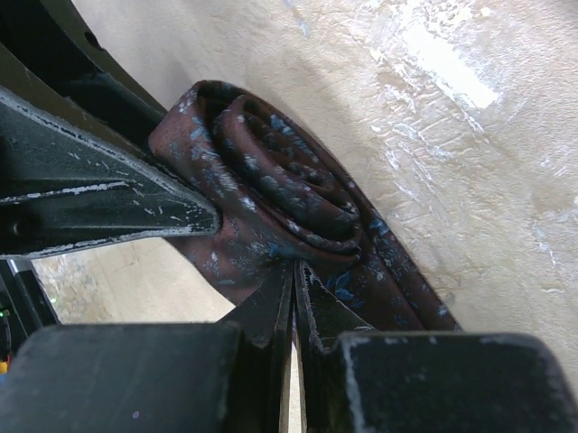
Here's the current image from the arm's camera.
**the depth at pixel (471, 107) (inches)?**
5.1 inches.

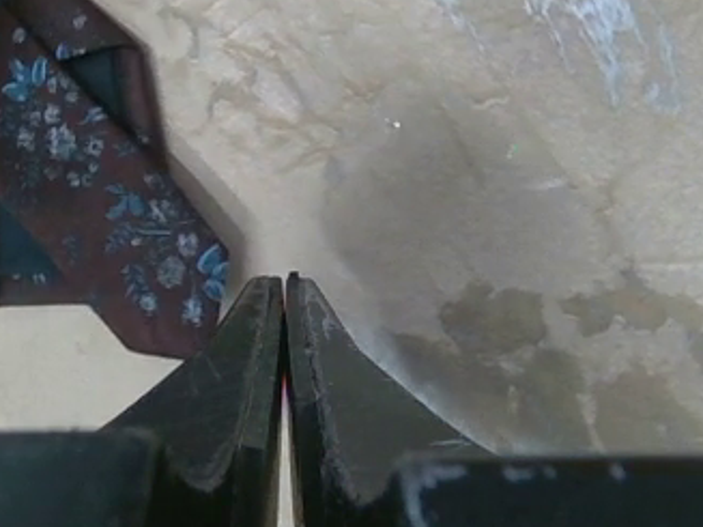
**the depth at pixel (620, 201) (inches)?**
5.9 inches.

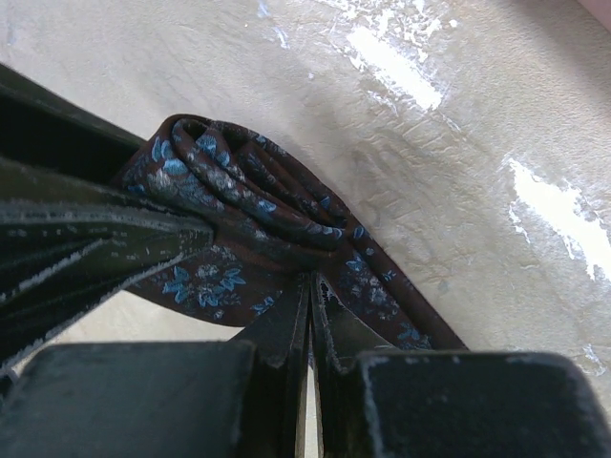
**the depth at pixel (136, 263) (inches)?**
4.3 inches.

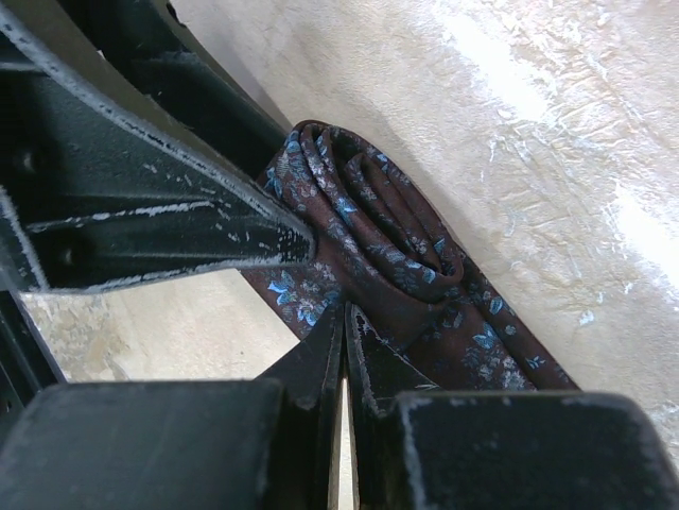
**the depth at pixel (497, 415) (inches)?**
1.3 inches.

